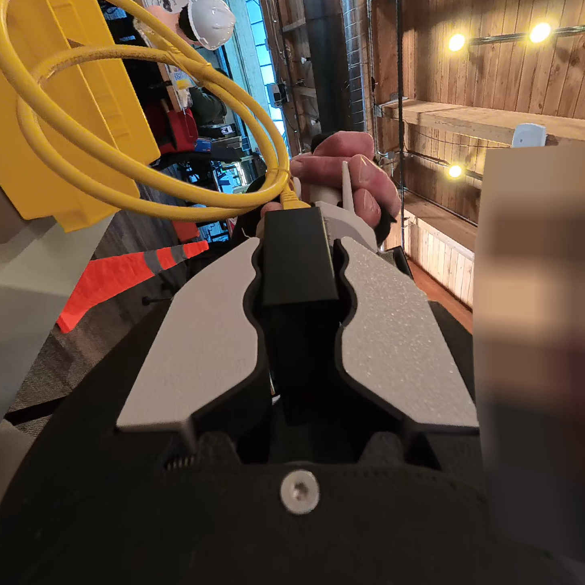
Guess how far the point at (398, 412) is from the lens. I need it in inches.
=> approximately 2.6in
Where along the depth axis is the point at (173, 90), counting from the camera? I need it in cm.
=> approximately 152.9cm
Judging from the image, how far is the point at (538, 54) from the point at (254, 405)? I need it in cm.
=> approximately 350.1cm
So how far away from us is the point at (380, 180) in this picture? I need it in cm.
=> approximately 19.1cm
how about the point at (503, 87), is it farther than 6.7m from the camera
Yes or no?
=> no
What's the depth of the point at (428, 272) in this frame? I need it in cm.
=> approximately 467.4cm
